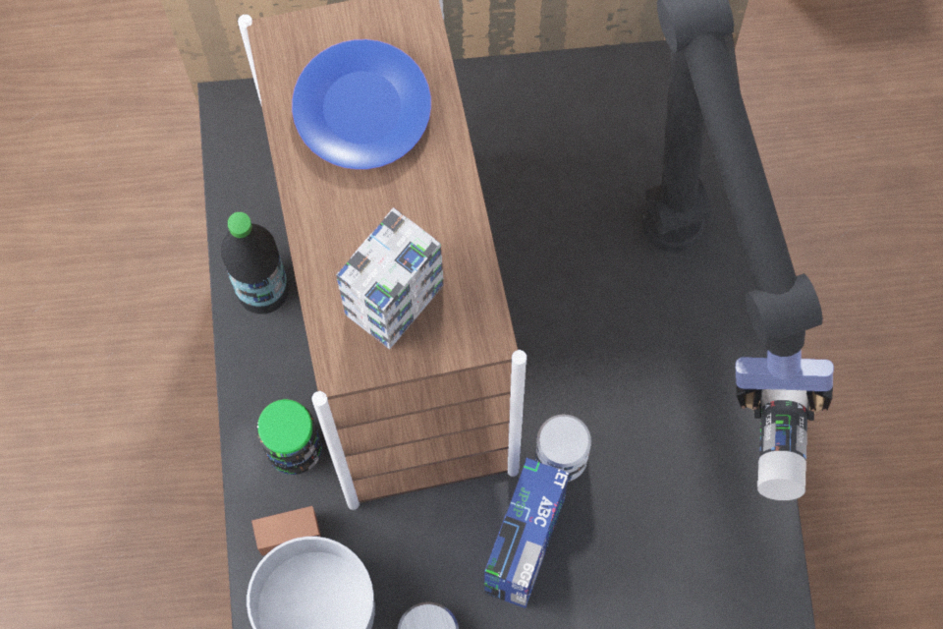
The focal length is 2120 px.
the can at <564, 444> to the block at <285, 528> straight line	1.3 ft
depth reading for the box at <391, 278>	7.4 ft
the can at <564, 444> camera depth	9.5 ft
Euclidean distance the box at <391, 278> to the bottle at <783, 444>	2.3 ft
